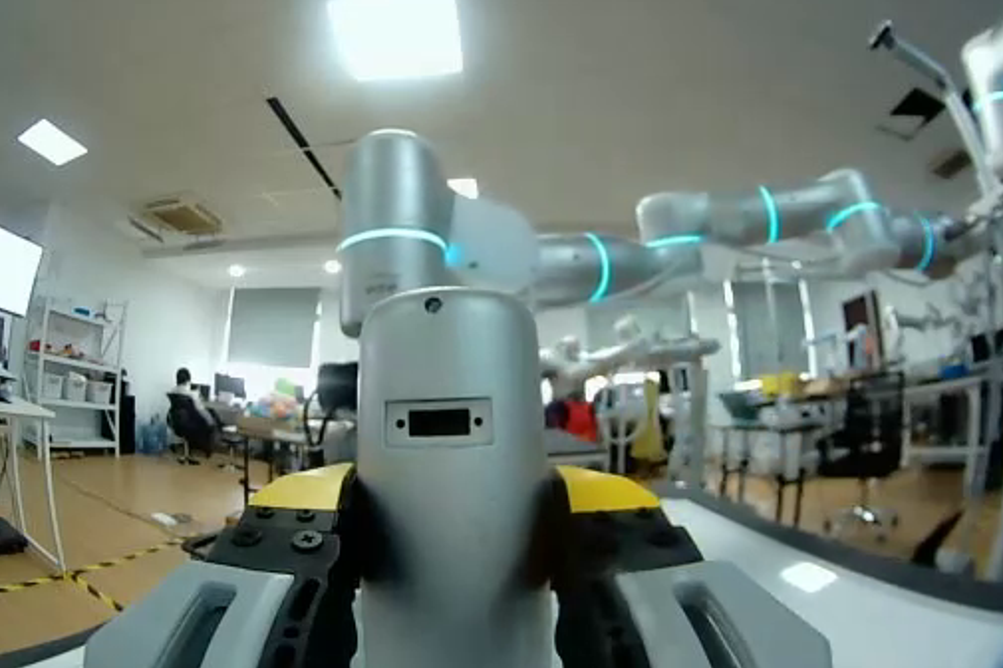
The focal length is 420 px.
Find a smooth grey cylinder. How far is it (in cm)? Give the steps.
Pixel: (398, 195)
Endpoints: (343, 230), (448, 236)
Size in the image = sqrt((448 - 343)^2 + (236 - 230)^2) = 105 px
Physical size: about 9.5 cm
Depth = focal length * physical size / size in the image = 420 * 9.5 / 105 = 38.0 cm
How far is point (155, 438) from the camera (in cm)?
392.7
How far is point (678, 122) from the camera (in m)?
2.422
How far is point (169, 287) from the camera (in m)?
4.553
